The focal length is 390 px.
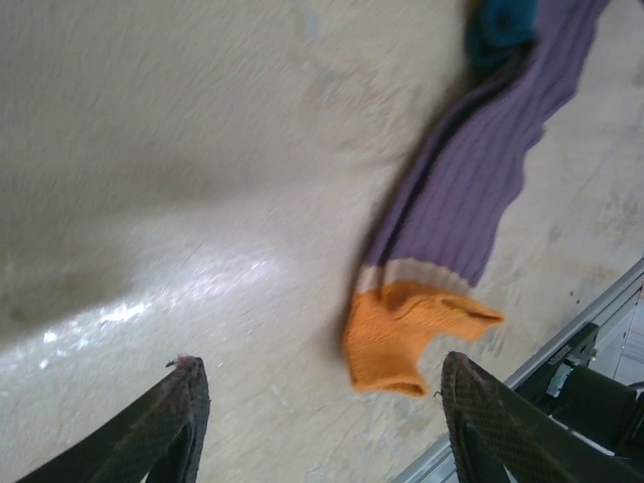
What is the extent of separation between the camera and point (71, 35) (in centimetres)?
8.9

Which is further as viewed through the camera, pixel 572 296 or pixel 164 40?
pixel 572 296

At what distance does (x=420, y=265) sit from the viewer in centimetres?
18.5

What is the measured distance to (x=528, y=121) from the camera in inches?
8.17

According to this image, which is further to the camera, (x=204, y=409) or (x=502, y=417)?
(x=204, y=409)

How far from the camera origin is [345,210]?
0.522ft

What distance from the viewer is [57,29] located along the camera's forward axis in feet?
0.287

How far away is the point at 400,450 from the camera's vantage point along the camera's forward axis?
249mm

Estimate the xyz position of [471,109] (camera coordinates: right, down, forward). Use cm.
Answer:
(7.1, -6.0, 18.2)

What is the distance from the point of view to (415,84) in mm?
163

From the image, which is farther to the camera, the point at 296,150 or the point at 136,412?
the point at 296,150

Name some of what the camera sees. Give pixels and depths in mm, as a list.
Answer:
- orange cuff (417, 332): 194 mm

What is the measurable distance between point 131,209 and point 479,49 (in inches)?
6.56

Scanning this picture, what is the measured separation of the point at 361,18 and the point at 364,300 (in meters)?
0.110

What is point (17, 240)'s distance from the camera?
0.094m

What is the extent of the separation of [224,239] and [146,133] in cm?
4.1

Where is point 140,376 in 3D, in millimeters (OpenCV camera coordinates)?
(-56, 44, 124)

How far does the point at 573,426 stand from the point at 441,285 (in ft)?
0.978
